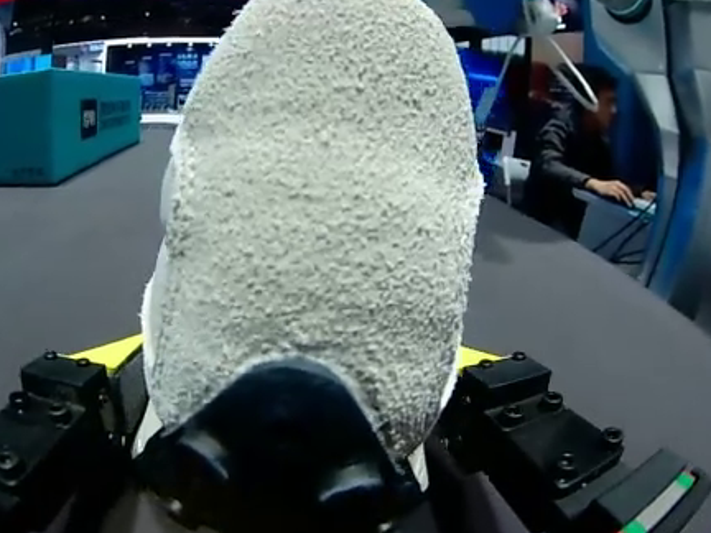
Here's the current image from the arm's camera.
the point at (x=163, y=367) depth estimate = 0.051m
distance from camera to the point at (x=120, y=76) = 0.414m
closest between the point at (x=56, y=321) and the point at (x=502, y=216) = the point at (x=56, y=321)
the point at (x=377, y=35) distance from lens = 0.049m
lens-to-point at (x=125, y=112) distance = 0.471m
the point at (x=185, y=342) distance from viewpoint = 0.051m
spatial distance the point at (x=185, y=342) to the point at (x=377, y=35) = 0.060m
